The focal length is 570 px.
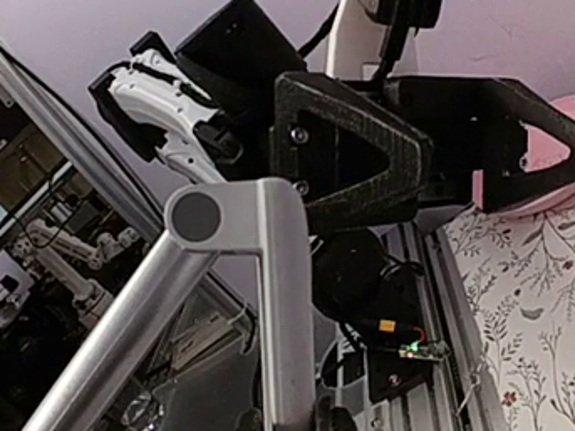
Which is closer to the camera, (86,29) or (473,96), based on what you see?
(473,96)

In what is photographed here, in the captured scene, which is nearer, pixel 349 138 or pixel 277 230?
pixel 277 230

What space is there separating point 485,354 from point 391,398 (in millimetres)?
103

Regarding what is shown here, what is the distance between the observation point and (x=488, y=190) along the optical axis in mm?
277

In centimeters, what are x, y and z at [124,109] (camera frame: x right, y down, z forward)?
(-16.6, -10.5, 56.0)

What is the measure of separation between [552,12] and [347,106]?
0.601 m

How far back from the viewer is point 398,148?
182mm

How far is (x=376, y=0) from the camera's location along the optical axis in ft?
0.797

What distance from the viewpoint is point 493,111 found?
26.2 centimetres

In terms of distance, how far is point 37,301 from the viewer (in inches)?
145.61

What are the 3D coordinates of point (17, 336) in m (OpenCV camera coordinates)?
(-1.743, 0.826, 3.405)

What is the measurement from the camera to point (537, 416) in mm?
401

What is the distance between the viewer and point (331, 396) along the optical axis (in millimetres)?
613

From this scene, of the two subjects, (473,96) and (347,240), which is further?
(347,240)

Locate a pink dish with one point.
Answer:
(552,156)

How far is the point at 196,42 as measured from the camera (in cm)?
29.5

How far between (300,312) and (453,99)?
19.7cm

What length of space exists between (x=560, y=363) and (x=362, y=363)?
24.2cm
